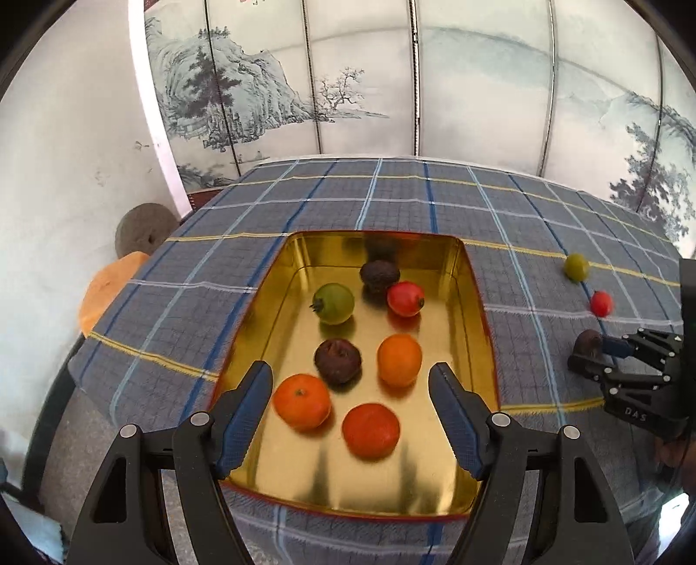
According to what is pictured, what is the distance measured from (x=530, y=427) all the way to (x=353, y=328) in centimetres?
17.4

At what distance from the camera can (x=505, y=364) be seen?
0.19 meters

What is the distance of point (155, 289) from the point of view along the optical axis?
29.8 centimetres

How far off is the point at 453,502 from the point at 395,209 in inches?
14.40

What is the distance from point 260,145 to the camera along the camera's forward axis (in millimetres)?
1129

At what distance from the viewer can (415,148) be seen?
2.748ft

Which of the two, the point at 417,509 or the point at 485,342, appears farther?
the point at 485,342

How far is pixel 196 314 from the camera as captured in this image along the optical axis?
261 mm

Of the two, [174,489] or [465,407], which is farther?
[174,489]

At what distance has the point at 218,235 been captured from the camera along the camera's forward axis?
37.6cm

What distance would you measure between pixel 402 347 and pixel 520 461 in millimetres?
133

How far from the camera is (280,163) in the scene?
0.60 m

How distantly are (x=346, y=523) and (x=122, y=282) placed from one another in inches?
33.38

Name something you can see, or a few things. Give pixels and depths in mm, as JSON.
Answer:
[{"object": "stone disc", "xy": [139, 226], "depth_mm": 1124}, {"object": "orange", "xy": [399, 359], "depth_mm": 179}, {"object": "painted folding screen", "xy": [391, 87], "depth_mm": 721}, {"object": "checked blue-grey cloth", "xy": [195, 304], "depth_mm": 271}, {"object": "gold-lined red toffee tin", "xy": [476, 304], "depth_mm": 189}]

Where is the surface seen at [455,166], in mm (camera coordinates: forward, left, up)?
(523, -240, 292)

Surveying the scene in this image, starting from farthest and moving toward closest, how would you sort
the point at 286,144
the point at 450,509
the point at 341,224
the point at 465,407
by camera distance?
the point at 286,144 → the point at 341,224 → the point at 450,509 → the point at 465,407

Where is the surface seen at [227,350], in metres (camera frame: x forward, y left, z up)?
(0.227, 0.113, -0.051)

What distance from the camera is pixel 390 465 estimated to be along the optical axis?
152mm
